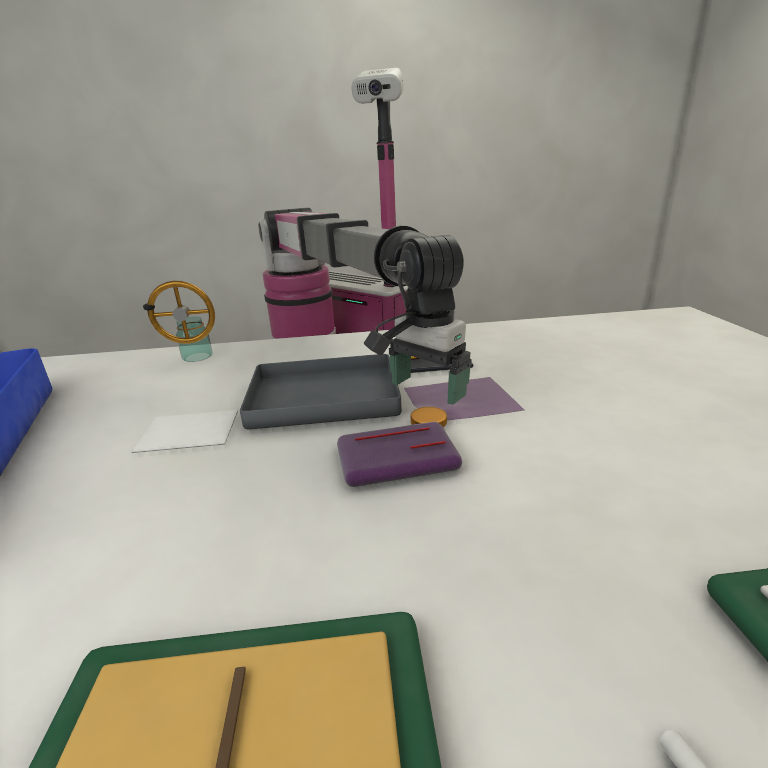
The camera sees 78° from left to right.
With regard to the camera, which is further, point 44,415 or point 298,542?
point 44,415

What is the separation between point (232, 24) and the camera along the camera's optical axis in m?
2.13

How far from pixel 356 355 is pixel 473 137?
6.262 feet

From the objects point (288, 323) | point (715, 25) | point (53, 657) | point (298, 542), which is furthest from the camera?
point (715, 25)

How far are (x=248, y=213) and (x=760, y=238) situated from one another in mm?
2421

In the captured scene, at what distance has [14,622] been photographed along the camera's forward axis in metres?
0.45

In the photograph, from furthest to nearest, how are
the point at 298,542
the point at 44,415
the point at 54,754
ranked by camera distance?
1. the point at 44,415
2. the point at 298,542
3. the point at 54,754

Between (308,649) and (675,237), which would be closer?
(308,649)

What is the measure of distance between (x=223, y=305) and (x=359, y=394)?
2.06 metres

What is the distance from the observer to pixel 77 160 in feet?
7.53

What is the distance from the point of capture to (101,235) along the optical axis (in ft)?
8.03

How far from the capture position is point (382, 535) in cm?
53.0

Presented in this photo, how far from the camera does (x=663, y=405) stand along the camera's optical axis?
0.77 meters

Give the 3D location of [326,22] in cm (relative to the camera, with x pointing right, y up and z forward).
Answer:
(-26.4, 165.9, 216.0)

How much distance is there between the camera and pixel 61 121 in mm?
2223

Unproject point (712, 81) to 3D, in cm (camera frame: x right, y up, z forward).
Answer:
(158.4, 145.9, 227.0)

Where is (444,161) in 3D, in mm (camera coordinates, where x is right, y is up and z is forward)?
(315, 1160, 2453)

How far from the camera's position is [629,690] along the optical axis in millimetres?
365

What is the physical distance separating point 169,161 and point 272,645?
2.55 m

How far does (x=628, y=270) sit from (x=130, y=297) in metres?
2.86

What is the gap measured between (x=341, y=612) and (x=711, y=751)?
293 millimetres

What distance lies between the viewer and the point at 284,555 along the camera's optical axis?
0.51 m
